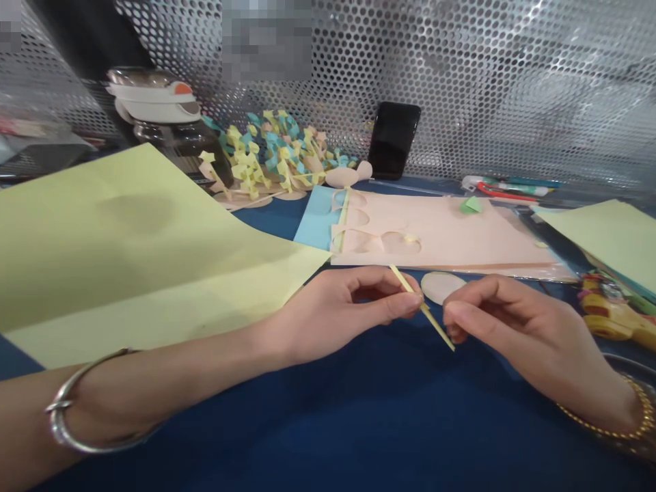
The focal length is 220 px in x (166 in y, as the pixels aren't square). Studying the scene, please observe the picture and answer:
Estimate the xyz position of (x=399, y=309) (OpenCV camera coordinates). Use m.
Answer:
(0.050, 0.058, 0.144)

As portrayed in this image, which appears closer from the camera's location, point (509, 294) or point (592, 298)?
point (509, 294)

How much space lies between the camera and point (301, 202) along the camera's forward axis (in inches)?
14.41

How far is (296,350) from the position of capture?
0.128 meters

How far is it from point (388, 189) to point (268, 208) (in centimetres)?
23.1

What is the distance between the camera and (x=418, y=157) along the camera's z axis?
41.9 centimetres

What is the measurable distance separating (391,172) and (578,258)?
366 millimetres

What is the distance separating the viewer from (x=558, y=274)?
9.34 inches

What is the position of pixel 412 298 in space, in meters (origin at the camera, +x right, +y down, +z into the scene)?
(0.062, 0.050, 0.150)

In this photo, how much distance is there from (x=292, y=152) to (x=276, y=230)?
7.30 inches

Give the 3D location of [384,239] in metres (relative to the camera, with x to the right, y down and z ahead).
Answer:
(0.078, -0.012, 0.287)

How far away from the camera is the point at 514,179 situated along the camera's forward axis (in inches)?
15.89

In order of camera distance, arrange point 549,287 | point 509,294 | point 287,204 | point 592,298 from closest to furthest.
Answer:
point 509,294, point 592,298, point 549,287, point 287,204

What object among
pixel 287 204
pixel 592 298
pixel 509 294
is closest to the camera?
pixel 509 294

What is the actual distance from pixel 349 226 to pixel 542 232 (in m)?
0.326

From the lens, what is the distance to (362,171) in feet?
1.287

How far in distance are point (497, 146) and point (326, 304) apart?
51.9cm

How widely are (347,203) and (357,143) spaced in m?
0.197

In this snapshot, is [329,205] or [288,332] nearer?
[288,332]

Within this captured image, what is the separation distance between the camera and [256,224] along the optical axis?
12.17 inches

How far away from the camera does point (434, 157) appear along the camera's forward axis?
41.8 cm

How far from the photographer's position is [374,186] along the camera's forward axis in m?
0.417
